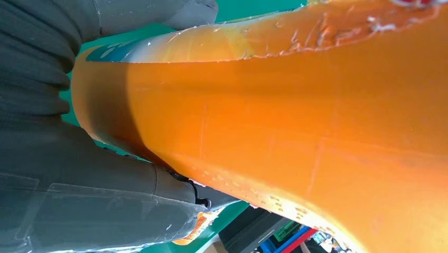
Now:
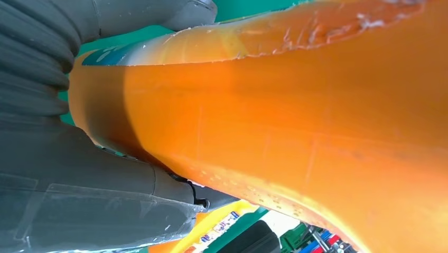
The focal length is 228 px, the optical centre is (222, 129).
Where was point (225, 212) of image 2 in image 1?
hidden
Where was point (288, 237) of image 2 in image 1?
hidden
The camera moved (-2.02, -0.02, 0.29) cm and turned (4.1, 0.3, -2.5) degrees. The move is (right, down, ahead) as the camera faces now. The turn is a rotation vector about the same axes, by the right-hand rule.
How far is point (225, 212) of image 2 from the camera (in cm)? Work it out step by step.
In image 1: hidden, so can't triangulate
Depth by eye ≈ 39.7 cm
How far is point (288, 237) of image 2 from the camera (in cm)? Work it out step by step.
In image 1: hidden, so can't triangulate
Depth by eye ≈ 224.0 cm
